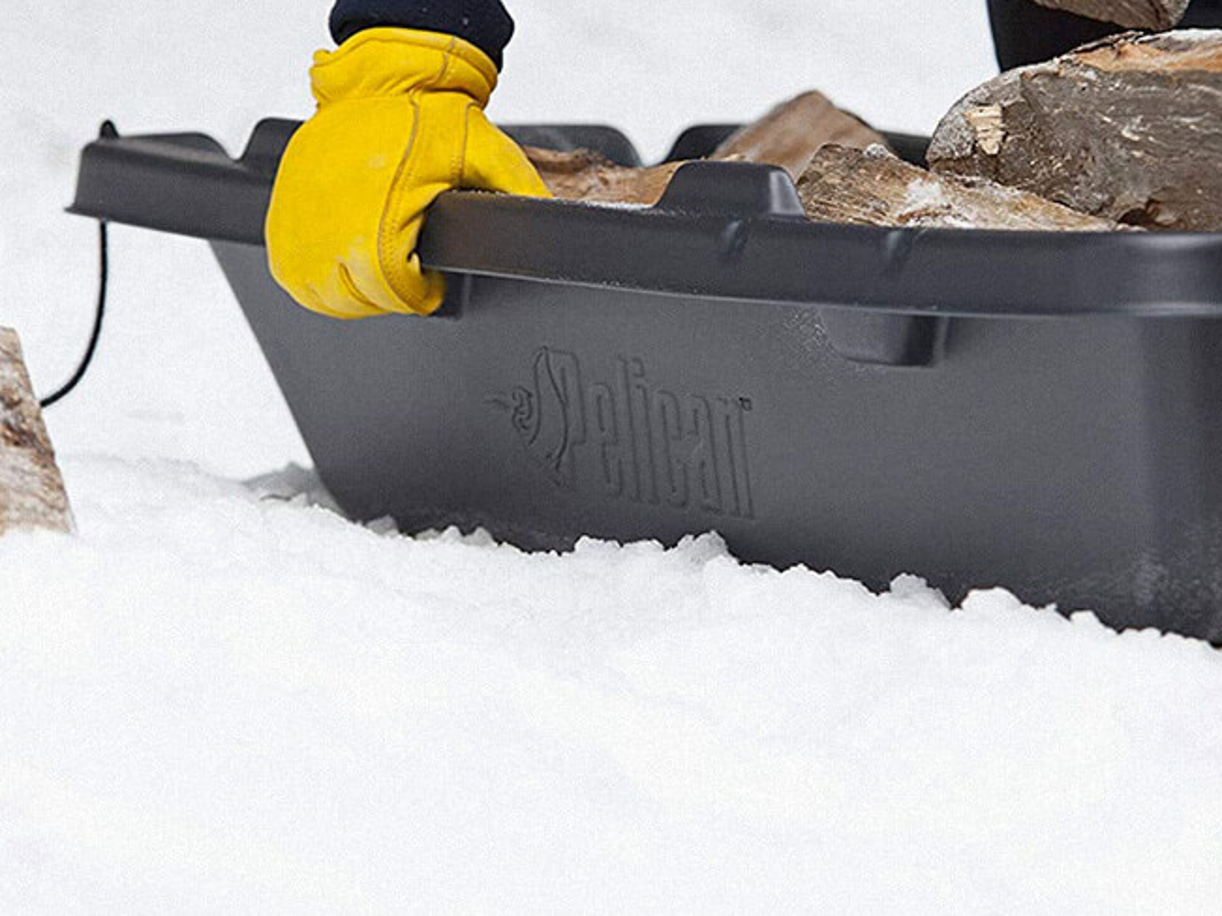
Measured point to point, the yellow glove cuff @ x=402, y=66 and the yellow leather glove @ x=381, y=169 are 0.10 metres apart.
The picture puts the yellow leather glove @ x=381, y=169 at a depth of 1.87 metres.
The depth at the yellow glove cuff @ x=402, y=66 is 1.95 metres.
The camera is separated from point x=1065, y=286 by 1.56 metres.
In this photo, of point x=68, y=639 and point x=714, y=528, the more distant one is point x=714, y=528.
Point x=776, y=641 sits 1.68 metres from the camera.
